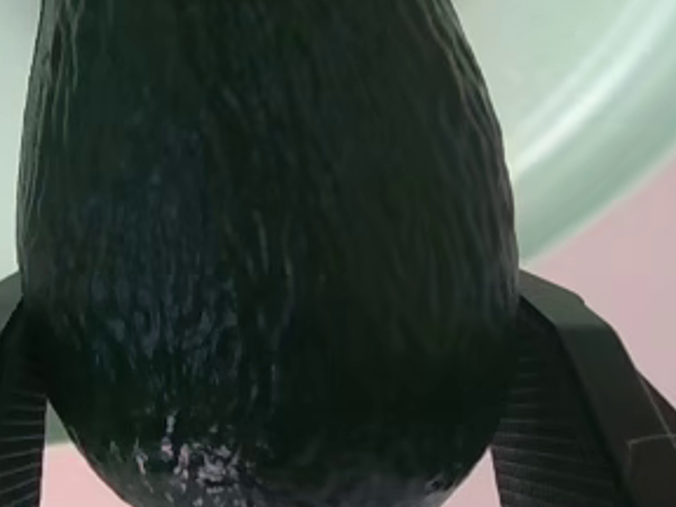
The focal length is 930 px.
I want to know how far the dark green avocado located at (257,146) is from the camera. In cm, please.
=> The depth is 8.8cm.
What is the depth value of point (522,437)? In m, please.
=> I'd estimate 0.112m.
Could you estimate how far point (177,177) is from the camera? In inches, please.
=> Approximately 3.5in.
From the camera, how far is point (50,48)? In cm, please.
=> Roughly 9.4cm from the viewpoint.
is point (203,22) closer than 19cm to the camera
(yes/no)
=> Yes
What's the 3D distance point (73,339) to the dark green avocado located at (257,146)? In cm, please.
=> 2.9cm
